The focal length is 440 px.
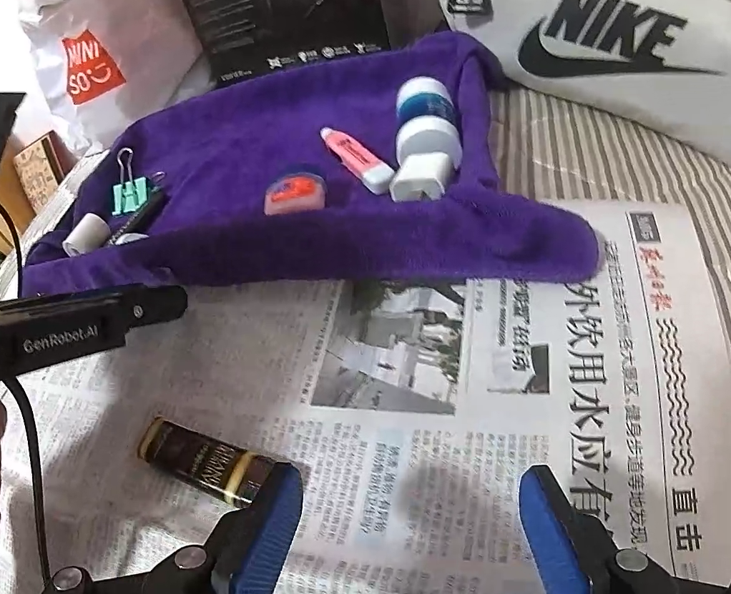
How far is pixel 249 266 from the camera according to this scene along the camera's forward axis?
22.4 centimetres

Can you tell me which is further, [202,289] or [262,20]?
[262,20]

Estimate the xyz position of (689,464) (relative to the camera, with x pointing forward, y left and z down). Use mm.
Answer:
(118, -116, 57)

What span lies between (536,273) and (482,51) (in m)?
0.197

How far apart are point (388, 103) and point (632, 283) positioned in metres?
0.232

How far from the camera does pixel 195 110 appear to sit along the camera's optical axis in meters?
0.372

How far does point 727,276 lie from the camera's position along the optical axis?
16.7 centimetres

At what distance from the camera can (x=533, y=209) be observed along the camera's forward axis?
0.558 ft

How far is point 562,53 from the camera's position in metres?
0.249

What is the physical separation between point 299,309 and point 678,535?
0.189m

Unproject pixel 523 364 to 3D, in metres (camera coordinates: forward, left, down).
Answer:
(0.164, -0.062, 0.026)

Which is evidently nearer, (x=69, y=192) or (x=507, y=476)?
(x=507, y=476)

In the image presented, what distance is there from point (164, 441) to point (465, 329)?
0.463 feet

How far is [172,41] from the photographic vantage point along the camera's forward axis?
40.3cm

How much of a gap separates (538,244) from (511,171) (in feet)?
0.286

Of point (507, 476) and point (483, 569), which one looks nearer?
point (483, 569)

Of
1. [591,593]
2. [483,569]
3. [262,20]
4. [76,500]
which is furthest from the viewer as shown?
[262,20]

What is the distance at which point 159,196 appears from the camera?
30.6 cm

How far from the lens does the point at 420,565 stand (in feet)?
0.402

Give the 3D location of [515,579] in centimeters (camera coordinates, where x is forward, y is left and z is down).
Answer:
(11.2, -4.6, 8.9)

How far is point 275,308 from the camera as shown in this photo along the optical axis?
0.219m

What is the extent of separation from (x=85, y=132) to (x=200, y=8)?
0.206 metres

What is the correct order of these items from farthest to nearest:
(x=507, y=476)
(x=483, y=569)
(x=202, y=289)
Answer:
(x=202, y=289) → (x=507, y=476) → (x=483, y=569)
